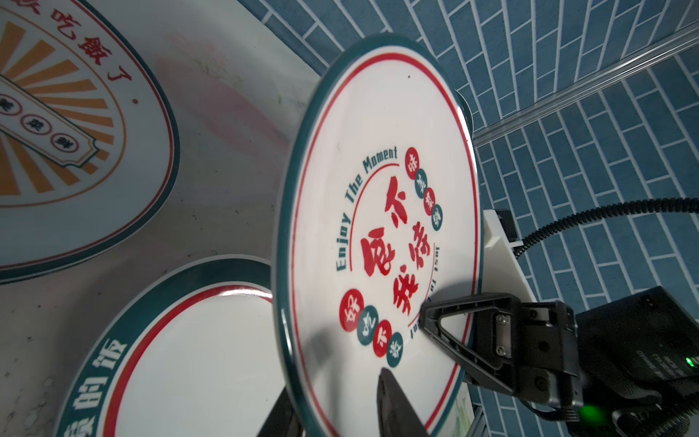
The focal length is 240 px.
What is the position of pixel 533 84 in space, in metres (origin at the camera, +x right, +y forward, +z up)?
(0.492, 0.622, 0.366)

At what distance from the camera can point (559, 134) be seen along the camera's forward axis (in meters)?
0.672

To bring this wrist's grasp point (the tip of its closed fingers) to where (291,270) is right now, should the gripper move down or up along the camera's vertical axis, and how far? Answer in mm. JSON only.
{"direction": "up", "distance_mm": 43}

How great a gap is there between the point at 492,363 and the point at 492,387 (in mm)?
13

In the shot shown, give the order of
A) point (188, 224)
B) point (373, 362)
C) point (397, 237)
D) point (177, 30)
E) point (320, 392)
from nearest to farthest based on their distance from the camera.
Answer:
point (320, 392) < point (373, 362) < point (397, 237) < point (188, 224) < point (177, 30)

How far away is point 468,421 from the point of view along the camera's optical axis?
625mm

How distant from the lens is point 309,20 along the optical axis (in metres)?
0.408

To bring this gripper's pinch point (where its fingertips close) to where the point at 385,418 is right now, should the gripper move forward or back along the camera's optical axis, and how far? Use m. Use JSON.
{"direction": "back", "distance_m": 0.019}

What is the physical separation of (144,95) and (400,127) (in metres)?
0.186

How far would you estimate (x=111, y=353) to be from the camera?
0.464 feet

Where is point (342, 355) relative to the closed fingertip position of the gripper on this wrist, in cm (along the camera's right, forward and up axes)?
(0.2, 0.3, 0.8)

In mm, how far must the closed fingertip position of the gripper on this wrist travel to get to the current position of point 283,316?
46

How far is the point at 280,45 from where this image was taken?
0.391m

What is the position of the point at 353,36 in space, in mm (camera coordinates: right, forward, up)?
(24, 442, 341)

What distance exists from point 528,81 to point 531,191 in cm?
26.8

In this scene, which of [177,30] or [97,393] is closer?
[97,393]

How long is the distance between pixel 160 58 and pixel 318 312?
0.291m

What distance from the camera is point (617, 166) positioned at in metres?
0.596

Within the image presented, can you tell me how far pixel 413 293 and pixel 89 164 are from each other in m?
0.218

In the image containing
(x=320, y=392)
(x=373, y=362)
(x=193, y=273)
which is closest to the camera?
(x=320, y=392)

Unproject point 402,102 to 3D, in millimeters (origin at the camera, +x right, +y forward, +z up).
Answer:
(35, 137, 71)

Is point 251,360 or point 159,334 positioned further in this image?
point 251,360

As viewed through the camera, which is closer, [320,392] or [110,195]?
[320,392]

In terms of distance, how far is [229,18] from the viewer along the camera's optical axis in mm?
320

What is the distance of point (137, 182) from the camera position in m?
0.164

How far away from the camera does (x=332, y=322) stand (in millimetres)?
93

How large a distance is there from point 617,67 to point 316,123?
91.3 cm
